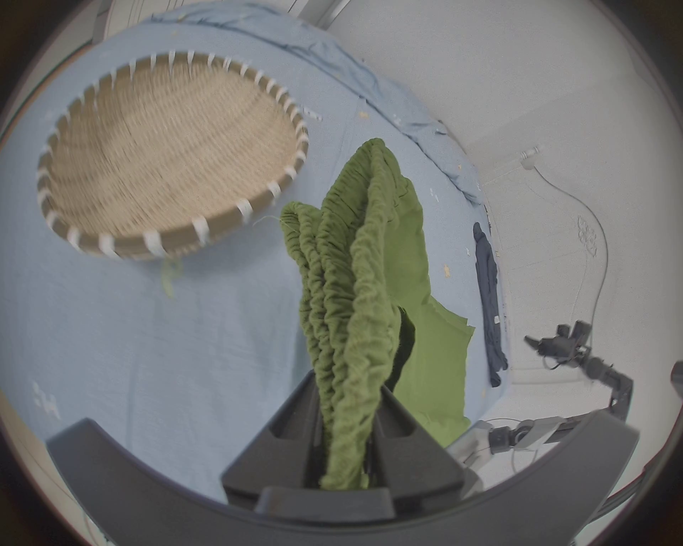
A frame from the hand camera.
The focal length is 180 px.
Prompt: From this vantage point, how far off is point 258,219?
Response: 7.4 in.

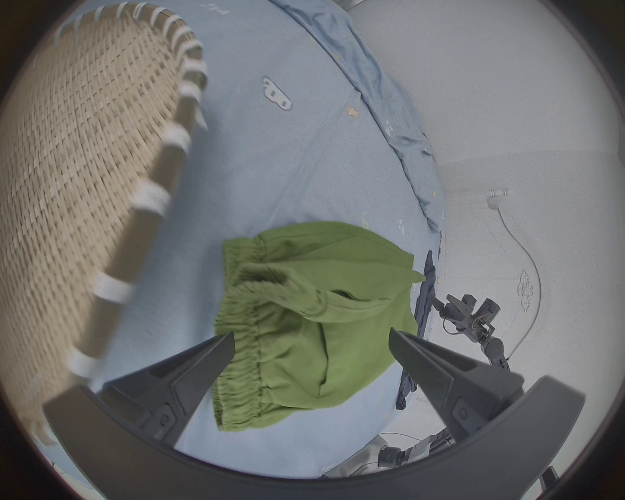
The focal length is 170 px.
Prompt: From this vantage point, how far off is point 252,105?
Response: 5.5 in.

